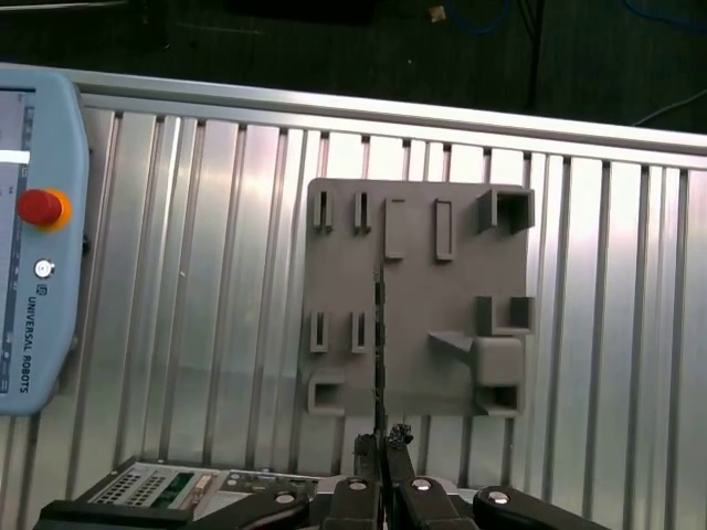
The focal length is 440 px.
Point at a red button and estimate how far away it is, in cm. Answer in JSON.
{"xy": [38, 207], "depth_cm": 34.4}
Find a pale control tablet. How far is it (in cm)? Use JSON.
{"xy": [33, 288], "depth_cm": 36.1}
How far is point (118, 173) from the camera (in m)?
0.409
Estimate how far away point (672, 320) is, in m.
0.420
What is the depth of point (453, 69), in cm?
124.4
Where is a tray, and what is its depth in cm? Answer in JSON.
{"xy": [442, 309], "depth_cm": 40.4}
